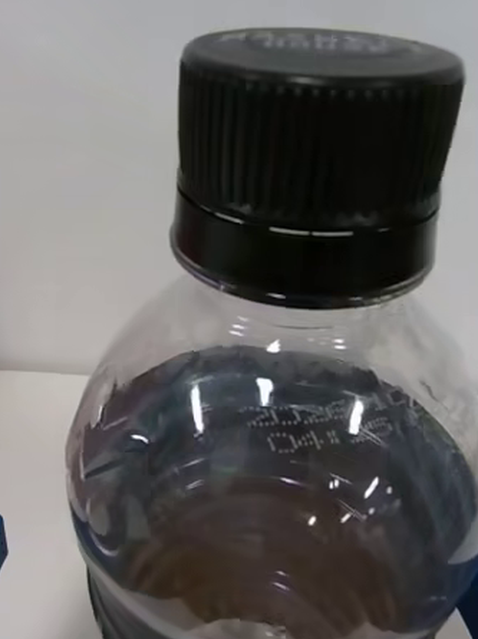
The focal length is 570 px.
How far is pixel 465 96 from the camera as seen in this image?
0.758 feet

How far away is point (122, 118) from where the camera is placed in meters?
0.23

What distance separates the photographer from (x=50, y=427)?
0.26m

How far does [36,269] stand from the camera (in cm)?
27.0

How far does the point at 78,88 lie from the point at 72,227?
60mm

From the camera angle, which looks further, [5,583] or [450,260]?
[450,260]

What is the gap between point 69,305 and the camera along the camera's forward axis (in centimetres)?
28.1

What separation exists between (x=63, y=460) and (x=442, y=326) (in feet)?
0.64

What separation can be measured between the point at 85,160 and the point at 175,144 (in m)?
0.04

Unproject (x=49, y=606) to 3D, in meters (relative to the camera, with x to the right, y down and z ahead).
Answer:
(-0.067, 0.101, 0.187)

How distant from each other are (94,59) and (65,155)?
0.04m

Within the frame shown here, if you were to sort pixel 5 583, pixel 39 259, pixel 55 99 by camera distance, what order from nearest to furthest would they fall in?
pixel 5 583
pixel 55 99
pixel 39 259

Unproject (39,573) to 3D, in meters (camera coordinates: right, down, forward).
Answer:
(-0.074, 0.094, 0.198)

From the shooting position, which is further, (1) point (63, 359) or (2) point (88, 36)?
(1) point (63, 359)

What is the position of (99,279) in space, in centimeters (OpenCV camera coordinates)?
(-6.8, -1.9, 27.4)

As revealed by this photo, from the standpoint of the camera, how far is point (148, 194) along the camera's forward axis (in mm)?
252

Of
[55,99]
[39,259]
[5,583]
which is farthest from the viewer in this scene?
[39,259]

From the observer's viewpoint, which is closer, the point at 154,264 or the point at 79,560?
the point at 79,560

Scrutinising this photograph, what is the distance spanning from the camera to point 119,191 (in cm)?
25.1

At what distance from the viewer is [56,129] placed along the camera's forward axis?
236mm

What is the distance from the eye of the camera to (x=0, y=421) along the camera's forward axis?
265mm

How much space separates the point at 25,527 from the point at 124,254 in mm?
128

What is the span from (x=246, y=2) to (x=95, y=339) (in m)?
0.17
